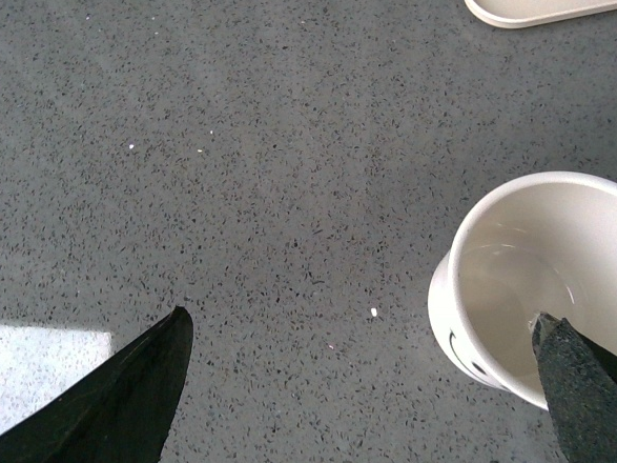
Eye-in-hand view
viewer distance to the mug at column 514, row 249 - 24.3 cm.
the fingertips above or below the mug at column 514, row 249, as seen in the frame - Below.
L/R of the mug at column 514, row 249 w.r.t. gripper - Right.
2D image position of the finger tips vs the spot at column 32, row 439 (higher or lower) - Higher.
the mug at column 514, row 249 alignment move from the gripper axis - Right by 10.4 cm, then down by 5.9 cm.
